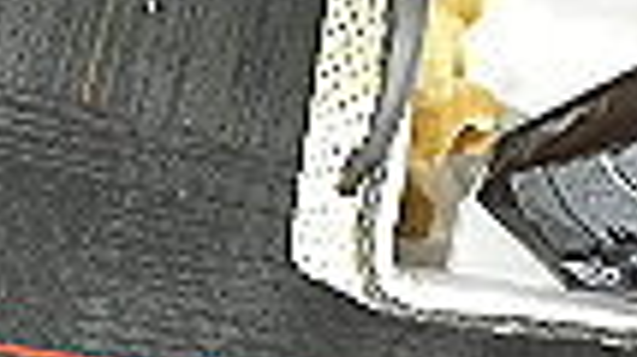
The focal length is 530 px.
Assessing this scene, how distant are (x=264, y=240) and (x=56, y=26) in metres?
0.233

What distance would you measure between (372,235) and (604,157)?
16.6 cm

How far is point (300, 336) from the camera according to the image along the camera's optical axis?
17.66 inches

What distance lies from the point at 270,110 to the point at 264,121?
1.2 centimetres

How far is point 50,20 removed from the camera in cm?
42.4

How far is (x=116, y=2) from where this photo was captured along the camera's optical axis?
0.436m

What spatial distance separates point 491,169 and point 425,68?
12.9 centimetres

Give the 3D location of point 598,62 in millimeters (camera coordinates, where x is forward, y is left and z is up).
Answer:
(511, -269, 111)

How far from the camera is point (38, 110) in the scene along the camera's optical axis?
0.417 meters

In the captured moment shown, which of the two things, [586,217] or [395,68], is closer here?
[395,68]

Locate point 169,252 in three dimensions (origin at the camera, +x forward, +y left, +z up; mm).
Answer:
(430, 119, -60)

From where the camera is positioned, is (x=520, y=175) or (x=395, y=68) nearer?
(x=395, y=68)

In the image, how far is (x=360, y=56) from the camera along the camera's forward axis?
36.4 cm

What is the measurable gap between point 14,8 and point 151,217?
7.39 inches

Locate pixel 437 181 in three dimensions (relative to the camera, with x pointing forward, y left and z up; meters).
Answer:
(0.467, -0.105, -0.003)

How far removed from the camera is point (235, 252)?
0.442 metres

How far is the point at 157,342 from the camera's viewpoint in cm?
42.2

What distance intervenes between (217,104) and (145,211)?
105 mm

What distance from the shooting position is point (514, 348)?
0.493m

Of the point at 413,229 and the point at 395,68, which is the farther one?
the point at 413,229

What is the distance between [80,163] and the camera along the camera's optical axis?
420 mm
